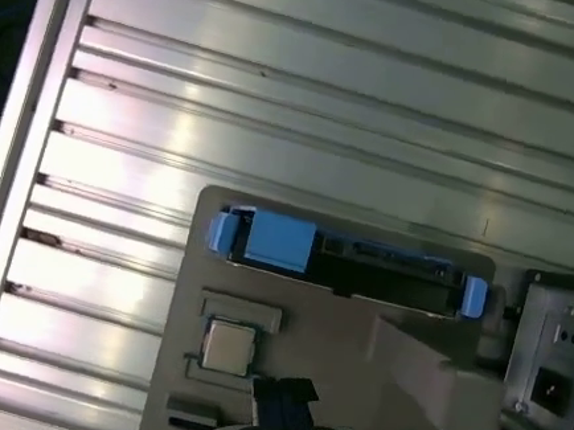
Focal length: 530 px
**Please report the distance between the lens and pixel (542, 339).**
378 mm

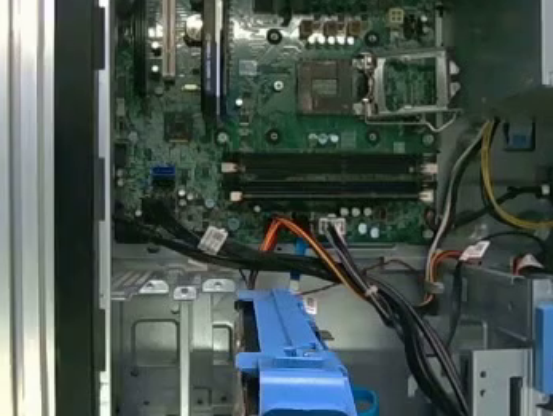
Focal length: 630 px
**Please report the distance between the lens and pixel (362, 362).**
501 mm

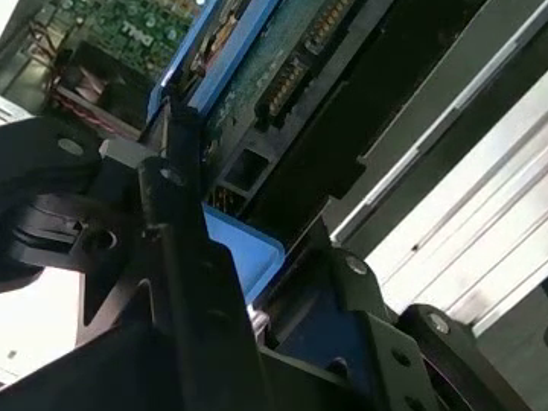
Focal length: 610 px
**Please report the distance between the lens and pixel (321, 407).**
90 mm

